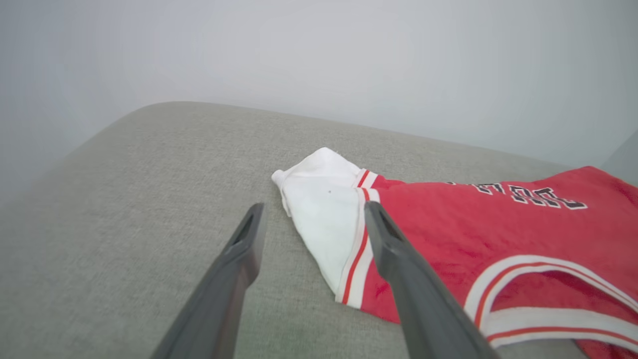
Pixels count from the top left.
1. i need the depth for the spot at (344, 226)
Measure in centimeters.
The spot at (344, 226) sits about 19.6 centimeters away.
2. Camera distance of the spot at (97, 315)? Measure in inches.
About 6.1 inches.
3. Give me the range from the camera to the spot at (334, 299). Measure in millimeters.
Its depth is about 176 millimeters.
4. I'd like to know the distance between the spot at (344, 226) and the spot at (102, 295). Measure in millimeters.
Close to 179 millimeters.
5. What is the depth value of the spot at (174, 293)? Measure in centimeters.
Estimated at 16.9 centimeters.
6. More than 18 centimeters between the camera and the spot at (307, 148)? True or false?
true
